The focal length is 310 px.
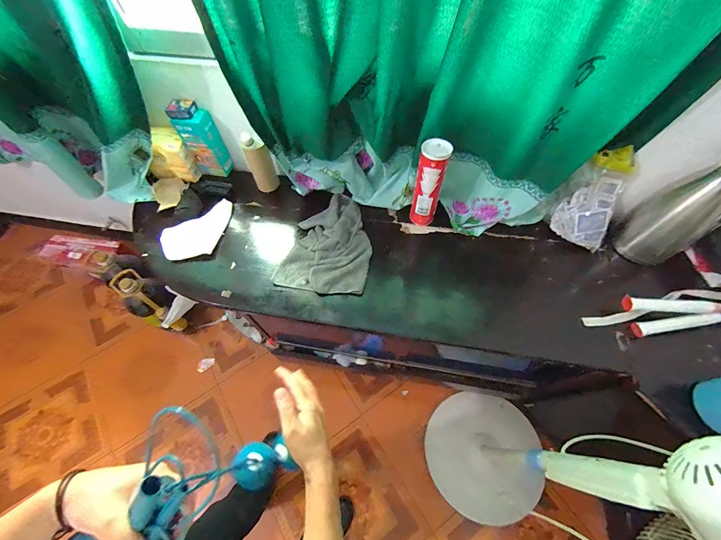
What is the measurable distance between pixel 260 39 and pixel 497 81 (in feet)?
1.483

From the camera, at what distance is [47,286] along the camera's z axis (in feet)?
4.943

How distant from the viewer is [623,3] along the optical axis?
45.4cm

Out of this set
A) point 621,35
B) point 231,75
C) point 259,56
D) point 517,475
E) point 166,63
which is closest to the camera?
point 621,35

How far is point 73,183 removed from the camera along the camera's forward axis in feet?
4.332

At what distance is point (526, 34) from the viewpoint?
50.4cm

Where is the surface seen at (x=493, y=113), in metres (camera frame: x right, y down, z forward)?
(0.275, -0.324, 0.638)

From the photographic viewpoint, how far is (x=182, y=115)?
0.833 m

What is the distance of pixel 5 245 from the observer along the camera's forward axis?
1.480 metres

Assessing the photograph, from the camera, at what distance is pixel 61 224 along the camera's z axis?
5.184 ft

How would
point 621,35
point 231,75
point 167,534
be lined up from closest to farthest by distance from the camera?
point 167,534
point 621,35
point 231,75

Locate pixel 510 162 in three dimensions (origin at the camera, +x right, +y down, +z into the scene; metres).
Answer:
(0.342, -0.246, 0.704)

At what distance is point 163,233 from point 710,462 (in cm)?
109.4

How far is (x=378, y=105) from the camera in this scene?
63.0 centimetres

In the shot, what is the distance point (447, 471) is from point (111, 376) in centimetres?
138.6

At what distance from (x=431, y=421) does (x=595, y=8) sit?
1.190m

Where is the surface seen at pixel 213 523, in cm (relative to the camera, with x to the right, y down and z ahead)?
(-40.3, 69.3, 84.4)

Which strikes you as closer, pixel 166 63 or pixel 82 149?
pixel 166 63

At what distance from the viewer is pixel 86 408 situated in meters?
1.220

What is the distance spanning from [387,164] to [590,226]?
0.525m

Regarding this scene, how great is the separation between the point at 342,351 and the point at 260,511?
511 millimetres

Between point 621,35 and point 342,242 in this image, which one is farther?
point 342,242

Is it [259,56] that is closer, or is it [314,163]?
[259,56]
